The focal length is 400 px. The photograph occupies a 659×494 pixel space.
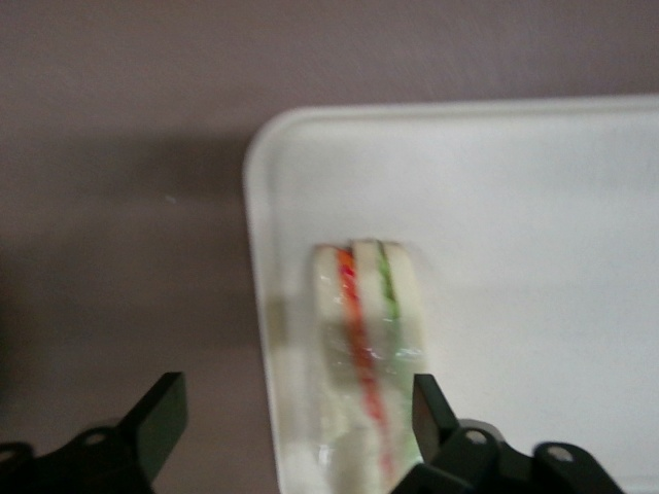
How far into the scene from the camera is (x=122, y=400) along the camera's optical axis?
256 millimetres

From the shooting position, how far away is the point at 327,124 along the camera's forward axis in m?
0.199

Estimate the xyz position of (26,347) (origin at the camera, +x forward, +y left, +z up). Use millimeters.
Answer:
(243, 187, -58)

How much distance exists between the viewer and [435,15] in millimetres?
185

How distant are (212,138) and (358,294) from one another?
109mm

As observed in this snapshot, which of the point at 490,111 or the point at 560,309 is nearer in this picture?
the point at 490,111

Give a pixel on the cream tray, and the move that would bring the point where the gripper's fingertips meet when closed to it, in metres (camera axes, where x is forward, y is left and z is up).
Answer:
(535,258), offset (0.059, -0.126, 0.049)

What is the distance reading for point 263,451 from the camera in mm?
269

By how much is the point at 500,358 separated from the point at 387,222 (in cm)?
11.2

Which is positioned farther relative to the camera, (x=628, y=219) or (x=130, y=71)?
(x=628, y=219)

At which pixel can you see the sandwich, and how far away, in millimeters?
(366, 351), 201 millimeters

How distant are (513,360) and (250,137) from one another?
0.201 meters

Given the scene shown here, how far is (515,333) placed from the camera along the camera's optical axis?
0.237 metres

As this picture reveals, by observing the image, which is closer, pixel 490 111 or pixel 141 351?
pixel 490 111

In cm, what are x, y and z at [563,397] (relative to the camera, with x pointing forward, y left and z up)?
(25.2, -14.7, -9.3)

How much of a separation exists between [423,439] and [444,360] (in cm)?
12.0

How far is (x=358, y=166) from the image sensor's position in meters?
0.206

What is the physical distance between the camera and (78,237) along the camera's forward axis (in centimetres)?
22.0

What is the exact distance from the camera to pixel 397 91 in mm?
196
